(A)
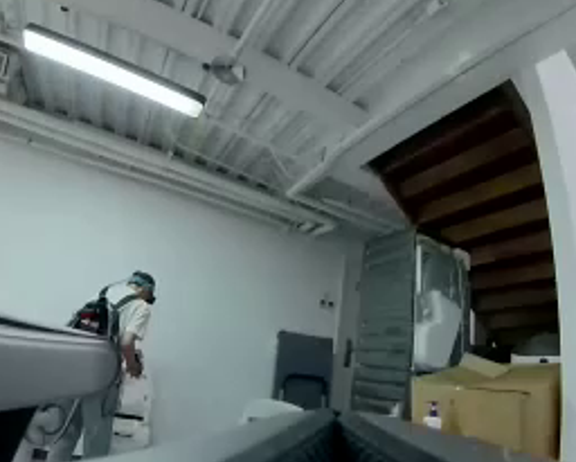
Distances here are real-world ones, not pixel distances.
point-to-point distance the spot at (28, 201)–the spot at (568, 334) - 3.72 metres.
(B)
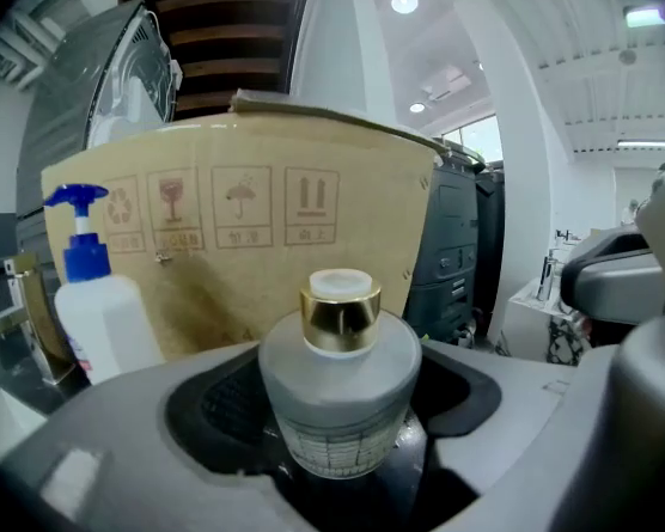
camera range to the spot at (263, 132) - 0.12 metres.
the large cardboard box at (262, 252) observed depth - 0.16 metres.
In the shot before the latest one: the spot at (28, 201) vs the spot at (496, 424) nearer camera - The spot at (496, 424).
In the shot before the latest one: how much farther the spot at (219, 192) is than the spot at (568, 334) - 2.15 metres.
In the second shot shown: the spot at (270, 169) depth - 0.14 metres.
